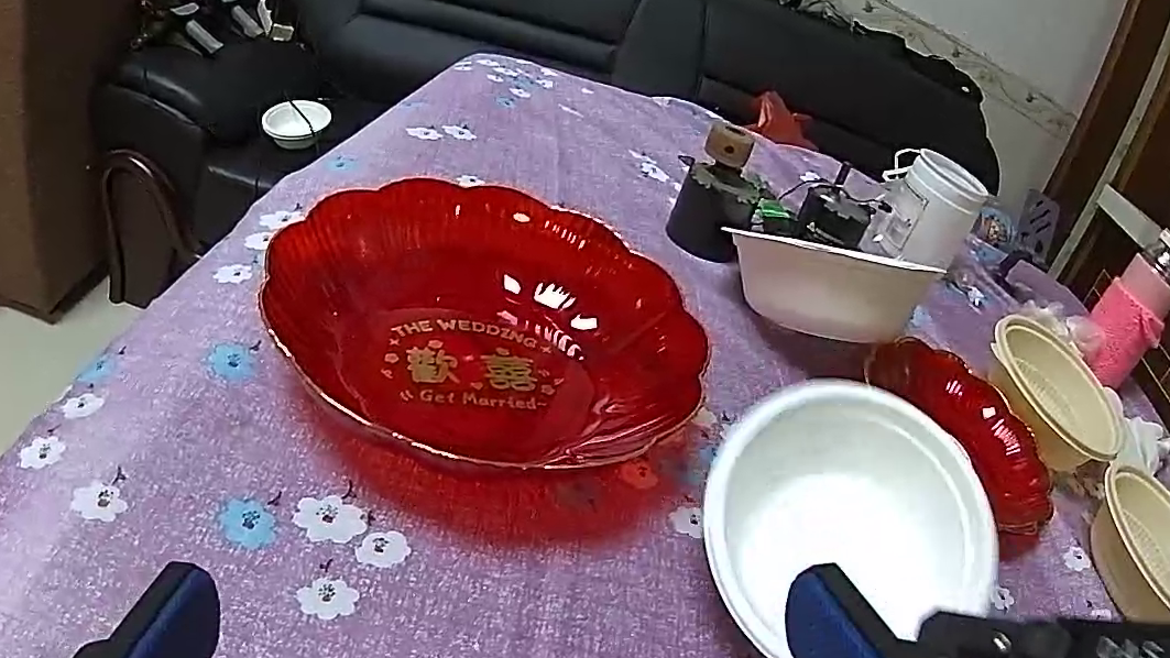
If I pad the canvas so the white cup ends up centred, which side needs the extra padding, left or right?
right

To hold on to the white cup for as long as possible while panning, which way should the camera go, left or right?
right

